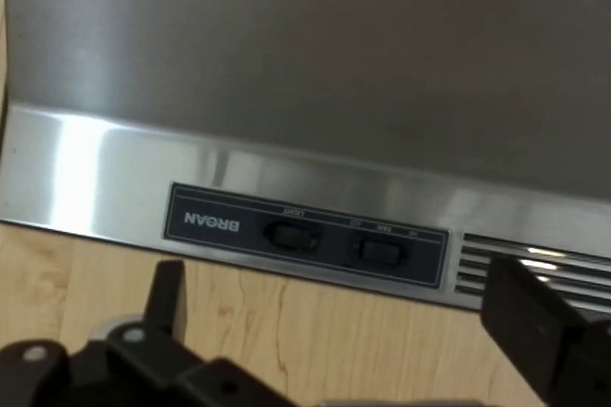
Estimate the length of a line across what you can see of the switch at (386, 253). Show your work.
True size ~ 2.1 cm
Edge pixels: (359, 249), (401, 256)
Apparent size = sqrt((401 - 359)**2 + (256 - 249)**2) = 43 px
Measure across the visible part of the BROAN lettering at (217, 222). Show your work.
True size ~ 2.9 cm
Edge pixels: (185, 217), (238, 226)
Apparent size = sqrt((238 - 185)**2 + (226 - 217)**2) = 54 px
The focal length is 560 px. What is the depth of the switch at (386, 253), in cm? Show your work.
Depth = focal length * true size / apparent size = 560 * 2.1 / 43 = 27.3 cm
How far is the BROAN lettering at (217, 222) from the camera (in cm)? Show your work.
Depth = focal length * true size / apparent size = 560 * 2.9 / 54 = 30.1 cm
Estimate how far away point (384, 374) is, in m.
0.29
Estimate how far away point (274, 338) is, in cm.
29.3
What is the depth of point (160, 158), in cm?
29.4
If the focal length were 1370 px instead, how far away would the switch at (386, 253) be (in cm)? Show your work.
Depth = focal length * true size / apparent size = 1370 * 2.1 / 43 = 66.9 cm
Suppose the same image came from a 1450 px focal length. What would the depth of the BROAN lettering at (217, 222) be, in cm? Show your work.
Depth = focal length * true size / apparent size = 1450 * 2.9 / 54 = 77.9 cm
